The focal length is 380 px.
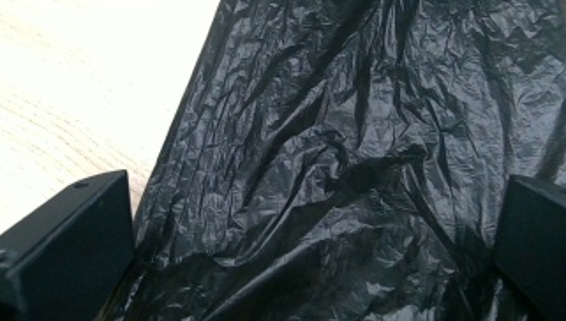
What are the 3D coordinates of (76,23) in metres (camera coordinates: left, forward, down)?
(0.073, 0.132, -0.048)

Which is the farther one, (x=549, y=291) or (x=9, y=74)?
(x=9, y=74)

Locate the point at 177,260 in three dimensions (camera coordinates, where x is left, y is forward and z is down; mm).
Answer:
(27, 97, 25)

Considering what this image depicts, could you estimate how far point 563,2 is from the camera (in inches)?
5.34

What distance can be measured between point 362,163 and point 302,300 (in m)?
0.041

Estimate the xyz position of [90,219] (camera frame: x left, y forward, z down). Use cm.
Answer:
(3.3, 6.6, 1.0)

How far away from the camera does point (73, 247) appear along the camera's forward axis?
0.203 ft

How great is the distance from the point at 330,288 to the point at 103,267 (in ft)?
0.171

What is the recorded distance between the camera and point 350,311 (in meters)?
0.092

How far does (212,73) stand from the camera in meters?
0.123

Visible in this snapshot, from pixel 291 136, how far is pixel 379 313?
0.171 feet

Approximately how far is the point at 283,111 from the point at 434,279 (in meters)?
0.062

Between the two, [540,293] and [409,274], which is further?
[409,274]

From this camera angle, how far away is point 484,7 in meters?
0.136

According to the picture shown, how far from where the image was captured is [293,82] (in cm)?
12.1

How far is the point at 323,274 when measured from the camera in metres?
0.096

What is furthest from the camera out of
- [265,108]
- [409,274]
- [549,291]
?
[265,108]

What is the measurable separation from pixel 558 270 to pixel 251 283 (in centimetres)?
6.4

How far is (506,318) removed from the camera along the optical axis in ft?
0.301

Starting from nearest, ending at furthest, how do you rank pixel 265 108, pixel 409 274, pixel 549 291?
1. pixel 549 291
2. pixel 409 274
3. pixel 265 108

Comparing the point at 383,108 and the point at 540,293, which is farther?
the point at 383,108

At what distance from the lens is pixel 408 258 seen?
0.098 meters

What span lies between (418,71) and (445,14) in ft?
0.093
